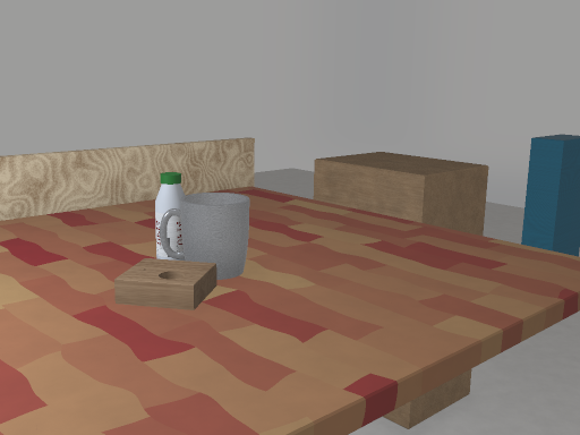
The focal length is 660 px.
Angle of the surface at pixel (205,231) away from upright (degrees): 2
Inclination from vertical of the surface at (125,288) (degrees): 0
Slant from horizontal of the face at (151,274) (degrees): 0
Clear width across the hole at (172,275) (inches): 1.3
